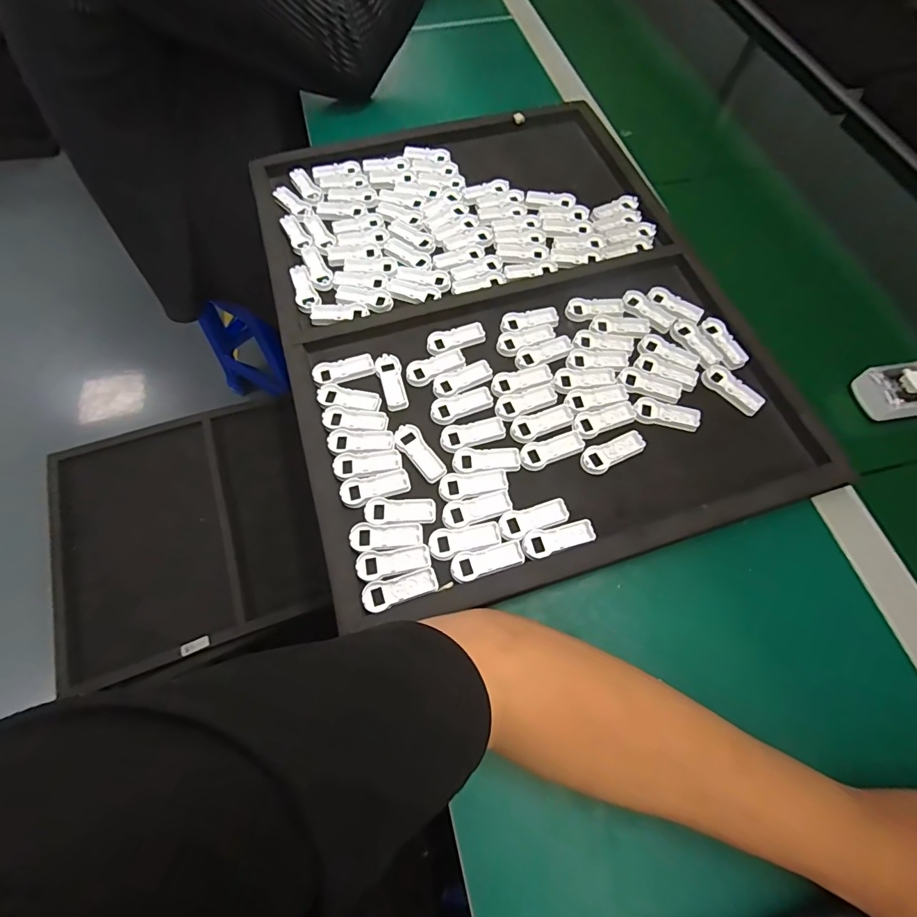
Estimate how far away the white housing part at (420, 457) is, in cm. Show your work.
Endpoints: (399, 426), (438, 480)
Physical span ≈ 5.6 cm
Apparent span = √((438 - 399)² + (480 - 426)²) = 67 px
Focal length ≈ 450 px
Distance from the camera = focal length × physical span / apparent span = 450 × 5.6 / 67 = 37.6 cm
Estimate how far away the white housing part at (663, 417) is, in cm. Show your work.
Endpoints: (633, 406), (700, 424)
Physical span ≈ 6.2 cm
Apparent span = √((700 - 633)² + (424 - 406)²) = 69 px
Distance from the camera = focal length × physical span / apparent span = 450 × 6.2 / 69 = 40.4 cm
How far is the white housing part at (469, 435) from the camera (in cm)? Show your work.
Endpoints: (439, 442), (505, 426)
Physical span ≈ 5.8 cm
Apparent span = √((505 - 439)² + (442 - 426)²) = 68 px
Distance from the camera = focal length × physical span / apparent span = 450 × 5.8 / 68 = 38.4 cm
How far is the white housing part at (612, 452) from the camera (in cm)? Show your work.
Endpoints: (582, 468), (641, 436)
Physical span ≈ 5.8 cm
Apparent span = √((641 - 582)² + (468 - 436)²) = 67 px
Distance from the camera = focal length × physical span / apparent span = 450 × 5.8 / 67 = 39.0 cm
